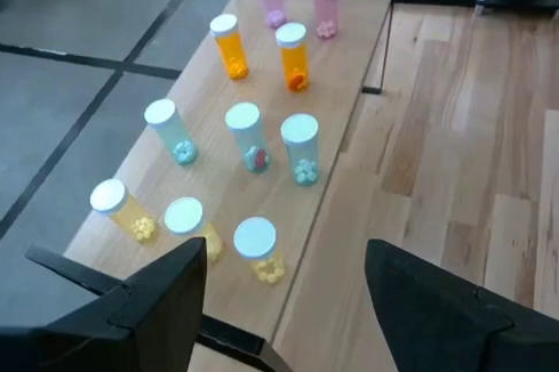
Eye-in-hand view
Q1. For an observer way out past the yellow bottle located at (223, 25) and the white cap located at (255, 234), facing the camera, which would be the foreground object, the yellow bottle located at (223, 25) or the white cap located at (255, 234)? Return JSON.
A1. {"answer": "the yellow bottle"}

Q2. If you scatter-plot the objects' pixel coordinates on matplotlib's default y-up axes without inverting them, which of the white cap located at (255, 234) or the yellow bottle located at (223, 25) is plotted higher? Return JSON.
A2. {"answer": "the white cap"}

Q3. With one ping from a sonar on the camera, would it pick up the echo off the white cap located at (255, 234) after the one off the yellow bottle located at (223, 25)? Return JSON.
A3. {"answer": "no"}

Q4. Turn the image upside down: which of the yellow bottle located at (223, 25) or the white cap located at (255, 234) would now appear higher? Return JSON.
A4. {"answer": "the white cap"}

